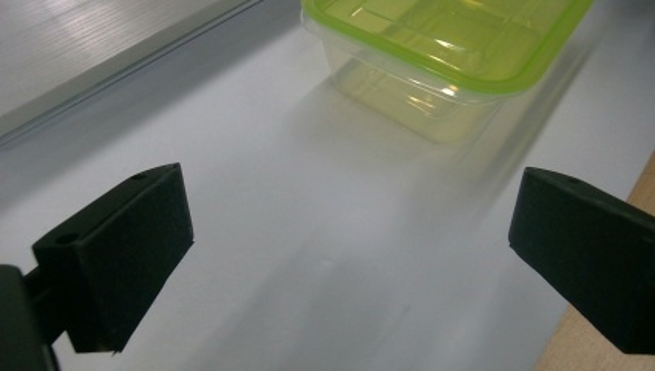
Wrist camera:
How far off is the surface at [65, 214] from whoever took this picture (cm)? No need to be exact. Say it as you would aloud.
Sixteen centimetres.
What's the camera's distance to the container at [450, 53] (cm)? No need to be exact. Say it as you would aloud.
Twenty-one centimetres.
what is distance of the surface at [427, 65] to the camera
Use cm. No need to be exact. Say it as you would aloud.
Thirteen centimetres.
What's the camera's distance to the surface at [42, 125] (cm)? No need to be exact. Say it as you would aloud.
Eighteen centimetres.
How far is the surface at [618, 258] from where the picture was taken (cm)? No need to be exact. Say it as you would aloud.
Six centimetres.
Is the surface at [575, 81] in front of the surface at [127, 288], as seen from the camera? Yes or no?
No.
